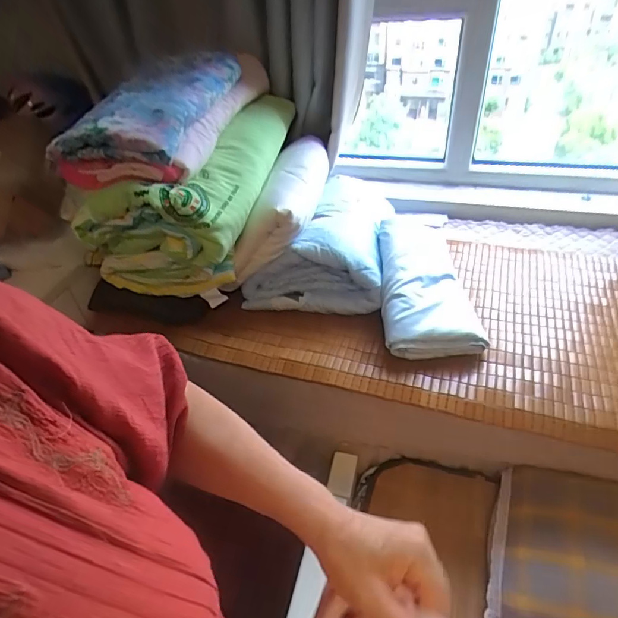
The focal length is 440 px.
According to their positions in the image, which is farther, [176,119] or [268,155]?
[268,155]

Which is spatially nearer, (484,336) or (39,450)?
(39,450)

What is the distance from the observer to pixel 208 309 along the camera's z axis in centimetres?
98.7

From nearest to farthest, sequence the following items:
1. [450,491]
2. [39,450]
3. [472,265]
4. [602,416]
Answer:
1. [39,450]
2. [602,416]
3. [450,491]
4. [472,265]

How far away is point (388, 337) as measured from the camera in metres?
0.850

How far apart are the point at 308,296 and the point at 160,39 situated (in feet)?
2.465

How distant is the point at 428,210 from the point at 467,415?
27.22 inches

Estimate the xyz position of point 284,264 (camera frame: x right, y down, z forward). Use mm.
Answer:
(-54, -97, 975)

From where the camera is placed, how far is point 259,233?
0.940 m

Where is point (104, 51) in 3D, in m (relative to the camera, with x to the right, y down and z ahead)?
(-0.552, -0.695, 1.203)

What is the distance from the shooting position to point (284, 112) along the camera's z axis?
116.0 cm

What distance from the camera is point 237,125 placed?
1029mm

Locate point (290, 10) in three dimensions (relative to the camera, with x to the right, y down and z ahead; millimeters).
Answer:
(-49, -801, 1192)

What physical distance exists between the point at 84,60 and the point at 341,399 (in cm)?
117.3

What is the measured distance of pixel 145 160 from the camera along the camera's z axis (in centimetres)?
79.2

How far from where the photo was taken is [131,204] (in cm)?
81.3

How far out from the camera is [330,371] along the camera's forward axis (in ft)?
2.836

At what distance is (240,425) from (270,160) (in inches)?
29.23

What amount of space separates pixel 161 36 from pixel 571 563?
4.611 feet

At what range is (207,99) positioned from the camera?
909 millimetres

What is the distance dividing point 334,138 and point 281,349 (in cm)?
58.9

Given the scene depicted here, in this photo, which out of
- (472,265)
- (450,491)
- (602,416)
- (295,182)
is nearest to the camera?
(602,416)

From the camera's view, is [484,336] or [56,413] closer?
[56,413]
